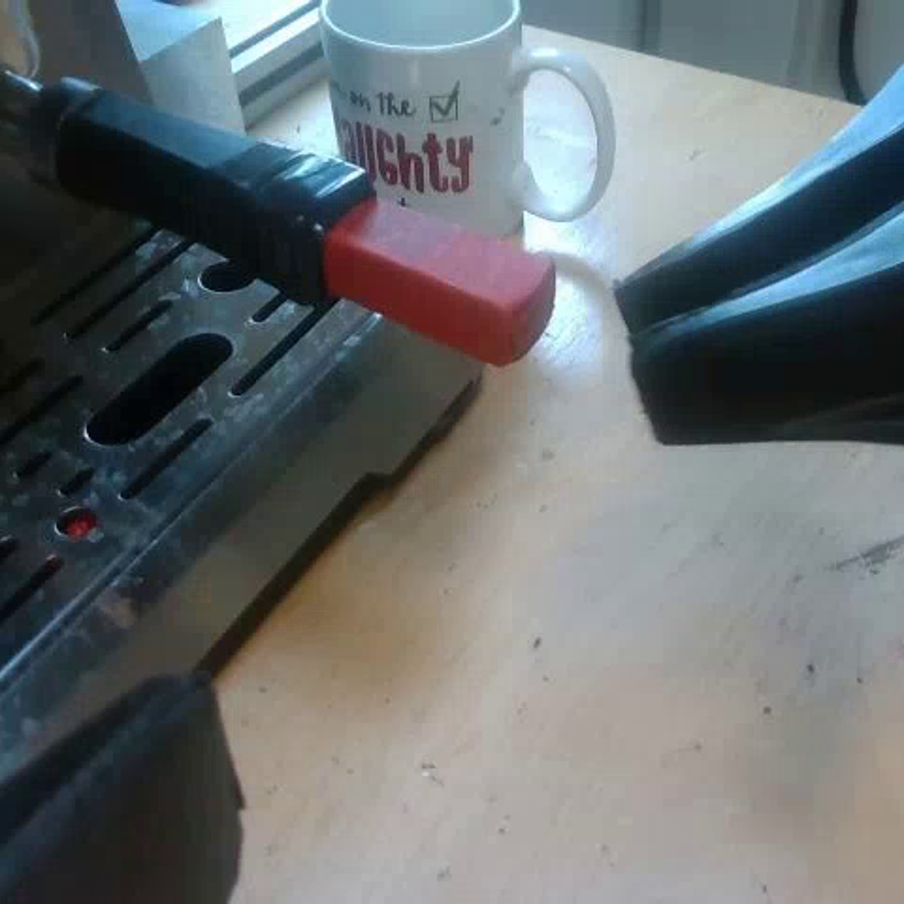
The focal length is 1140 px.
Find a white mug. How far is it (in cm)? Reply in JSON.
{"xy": [422, 113], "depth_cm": 45.3}
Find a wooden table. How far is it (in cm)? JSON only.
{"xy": [724, 622], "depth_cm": 36.4}
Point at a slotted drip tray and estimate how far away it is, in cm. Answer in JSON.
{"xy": [140, 434], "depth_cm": 34.8}
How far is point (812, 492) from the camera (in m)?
0.406
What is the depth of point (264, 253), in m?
0.256
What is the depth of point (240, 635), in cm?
35.4
